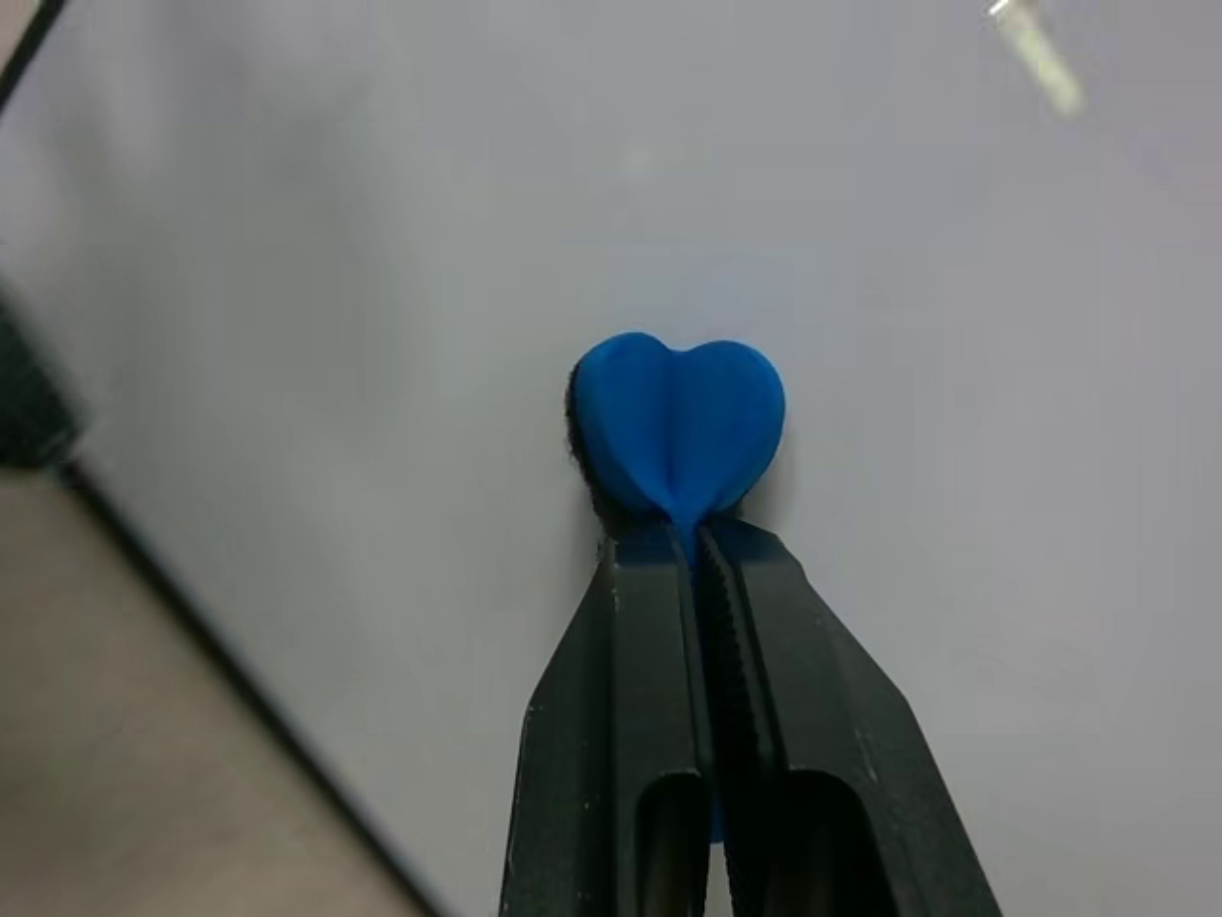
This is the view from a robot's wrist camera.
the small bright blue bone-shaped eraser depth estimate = 0.099 m
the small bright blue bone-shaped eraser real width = 0.028 m
